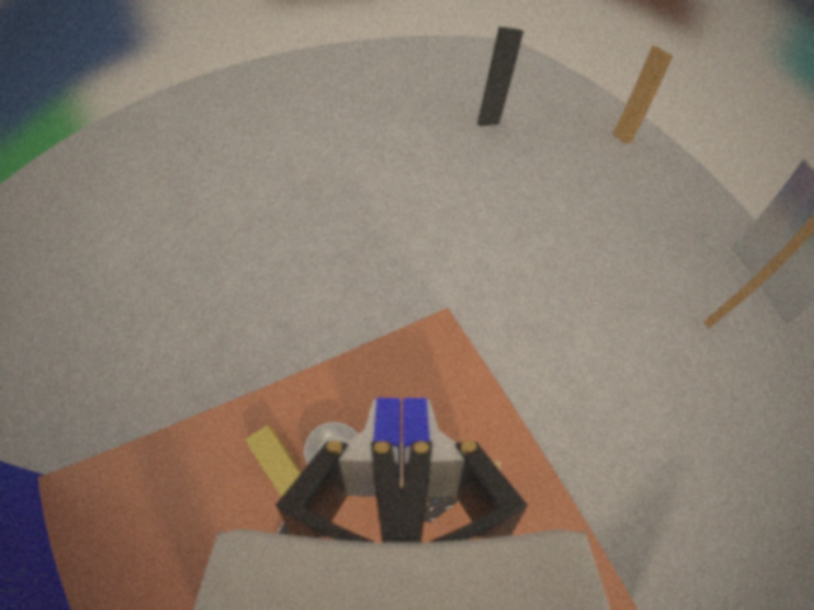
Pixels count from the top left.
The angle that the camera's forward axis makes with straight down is 32 degrees.
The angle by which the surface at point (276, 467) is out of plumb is 90 degrees.
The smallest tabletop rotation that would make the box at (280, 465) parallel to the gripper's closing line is 50 degrees.
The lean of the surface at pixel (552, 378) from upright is 90 degrees.
